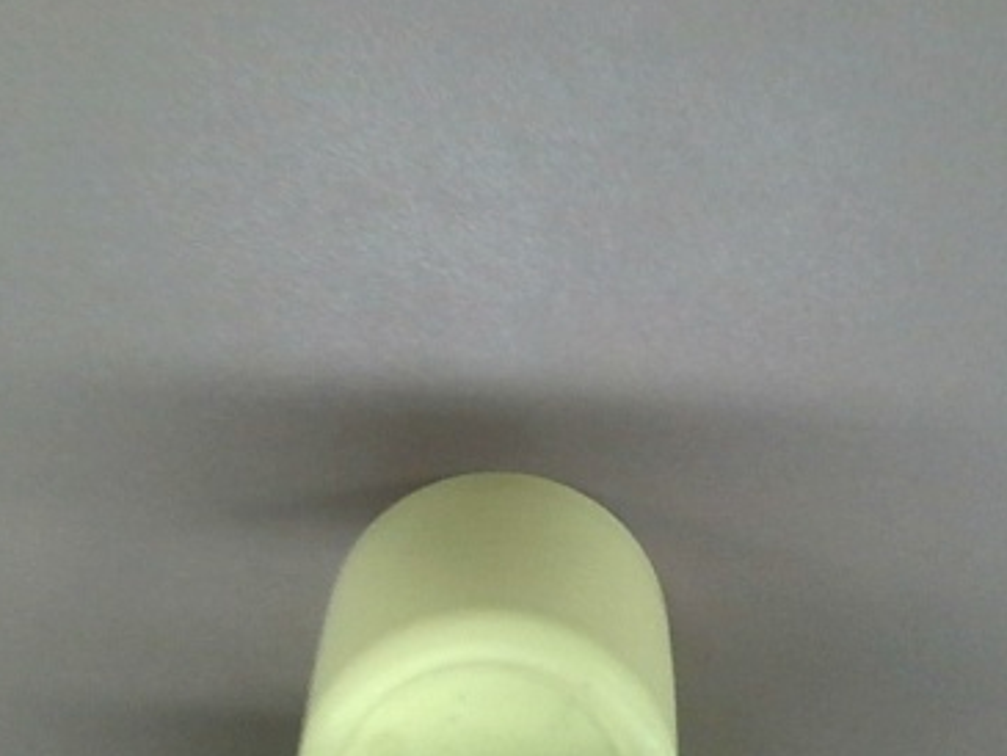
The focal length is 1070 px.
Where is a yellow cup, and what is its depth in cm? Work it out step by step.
Location: (489, 727)
Edge pixels: (307, 721), (674, 721)
Span in the image = 674 - 307 = 367 px
True span ≈ 5.4 cm
Depth = focal length * true span / span in the image = 1070 * 5.4 / 367 = 15.7 cm
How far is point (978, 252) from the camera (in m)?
0.224
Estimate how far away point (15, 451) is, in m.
0.230
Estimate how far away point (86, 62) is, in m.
0.220
